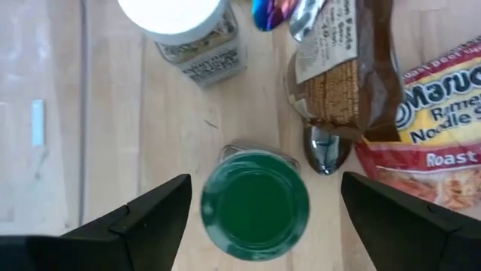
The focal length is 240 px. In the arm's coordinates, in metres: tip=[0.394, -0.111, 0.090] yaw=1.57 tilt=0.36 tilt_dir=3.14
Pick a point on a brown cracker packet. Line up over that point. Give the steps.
Brown cracker packet: pixel (347, 68)
Spot straight below the gripper: (265, 180)
Offset right in the picture: about 0.034 m
Offset up in the picture: about 0.048 m
Picture right, in the arm's axes = (cos(yaw), sin(yaw)) = (cos(1.57), sin(1.57)) = (0.001, 1.000)
Picture up, in the arm's axes = (-sin(yaw), cos(yaw)) = (-1.000, 0.001)
Move = offset right * picture right + offset up * picture up = 0.034 * (0.001, 1.000) + 0.048 * (-1.000, 0.001) = (-0.048, 0.034) m
Target = tip + move = (0.394, -0.111) + (-0.048, 0.034) = (0.346, -0.077) m
Length of the move = sqrt((-0.048)^2 + 0.034^2) = 0.059 m
Lined up before moving (within 0.02 m)? 0.059 >= 0.02, so no
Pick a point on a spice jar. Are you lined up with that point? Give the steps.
Spice jar: pixel (255, 203)
Spot straight below the gripper: (265, 180)
Offset right in the picture: about -0.005 m
Offset up in the picture: about -0.006 m
Picture right, in the arm's axes = (cos(yaw), sin(yaw)) = (cos(1.57), sin(1.57)) = (0.001, 1.000)
Picture up, in the arm's axes = (-sin(yaw), cos(yaw)) = (-1.000, 0.001)
Move = offset right * picture right + offset up * picture up = -0.005 * (0.001, 1.000) + (-0.006) * (-1.000, 0.001) = (0.006, -0.005) m
Target = tip + move = (0.394, -0.111) + (0.006, -0.005) = (0.400, -0.116) m
Length of the move = sqrt(0.006^2 + (-0.005)^2) = 0.008 m
Lined up (within 0.02 m)? 0.008 < 0.02, so yes
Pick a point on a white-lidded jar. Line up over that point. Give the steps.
White-lidded jar: pixel (189, 34)
Spot straight below the gripper: (265, 180)
Offset right in the picture: about -0.032 m
Offset up in the picture: about 0.061 m
Picture right, in the arm's axes = (cos(yaw), sin(yaw)) = (cos(1.57), sin(1.57)) = (0.001, 1.000)
Picture up, in the arm's axes = (-sin(yaw), cos(yaw)) = (-1.000, 0.001)
Move = offset right * picture right + offset up * picture up = -0.032 * (0.001, 1.000) + 0.061 * (-1.000, 0.001) = (-0.061, -0.032) m
Target = tip + move = (0.394, -0.111) + (-0.061, -0.032) = (0.333, -0.143) m
Length of the move = sqrt((-0.061)^2 + (-0.032)^2) = 0.069 m
Lined up before moving (within 0.02 m)? 0.069 >= 0.02, so no
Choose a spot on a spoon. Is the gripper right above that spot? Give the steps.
Spoon: pixel (327, 147)
Spot straight below the gripper: (265, 180)
Offset right in the picture: about 0.052 m
Offset up in the picture: about 0.013 m
Picture right, in the arm's axes = (cos(yaw), sin(yaw)) = (cos(1.57), sin(1.57)) = (0.001, 1.000)
Picture up, in the arm's axes = (-sin(yaw), cos(yaw)) = (-1.000, 0.001)
Move = offset right * picture right + offset up * picture up = 0.052 * (0.001, 1.000) + 0.013 * (-1.000, 0.001) = (-0.013, 0.052) m
Target = tip + move = (0.394, -0.111) + (-0.013, 0.052) = (0.381, -0.059) m
Length of the move = sqrt((-0.013)^2 + 0.052^2) = 0.054 m
Lined up (within 0.02 m)? 0.054 >= 0.02, so no
